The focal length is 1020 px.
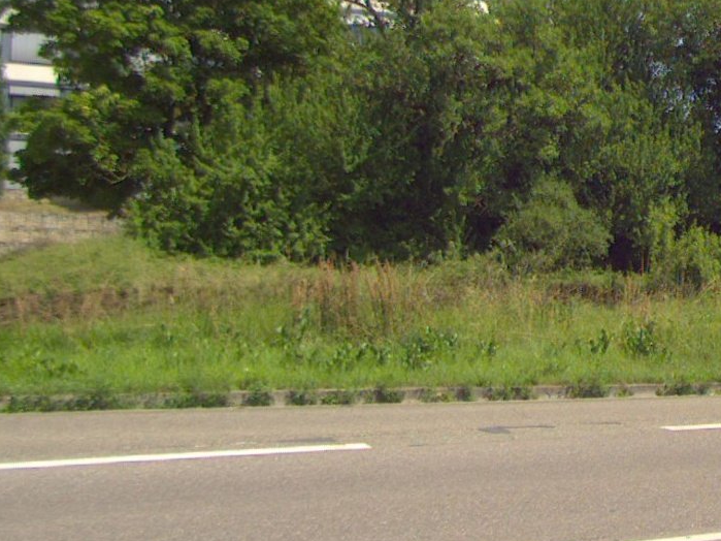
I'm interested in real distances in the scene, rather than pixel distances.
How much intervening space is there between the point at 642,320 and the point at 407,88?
13972mm

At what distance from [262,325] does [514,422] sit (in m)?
6.21

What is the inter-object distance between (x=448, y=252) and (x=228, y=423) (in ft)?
52.5

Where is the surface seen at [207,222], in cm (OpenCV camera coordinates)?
(-365, -115, 2720)

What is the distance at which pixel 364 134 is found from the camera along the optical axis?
1056 inches

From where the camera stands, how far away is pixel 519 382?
40.7 ft

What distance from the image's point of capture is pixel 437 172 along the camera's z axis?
1071 inches

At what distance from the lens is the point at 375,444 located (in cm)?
868

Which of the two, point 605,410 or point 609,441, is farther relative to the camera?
point 605,410

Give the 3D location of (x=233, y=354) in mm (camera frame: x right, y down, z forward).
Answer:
(-1509, 1019, 13550)

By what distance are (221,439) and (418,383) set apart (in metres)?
3.63

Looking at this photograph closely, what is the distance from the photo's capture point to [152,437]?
924cm

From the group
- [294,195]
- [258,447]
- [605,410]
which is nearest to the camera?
[258,447]

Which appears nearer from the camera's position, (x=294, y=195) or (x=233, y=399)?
(x=233, y=399)

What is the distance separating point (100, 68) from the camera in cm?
3022

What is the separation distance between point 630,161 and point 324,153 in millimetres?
7937

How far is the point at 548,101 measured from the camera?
969 inches

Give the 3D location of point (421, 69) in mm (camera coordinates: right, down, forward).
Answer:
(1750, -5431, 29092)

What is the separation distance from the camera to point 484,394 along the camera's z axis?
481 inches

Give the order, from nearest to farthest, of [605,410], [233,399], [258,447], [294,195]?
1. [258,447]
2. [605,410]
3. [233,399]
4. [294,195]

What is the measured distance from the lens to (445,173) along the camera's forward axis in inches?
1086

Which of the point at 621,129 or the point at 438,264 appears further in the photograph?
the point at 621,129

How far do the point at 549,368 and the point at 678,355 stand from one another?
118 inches
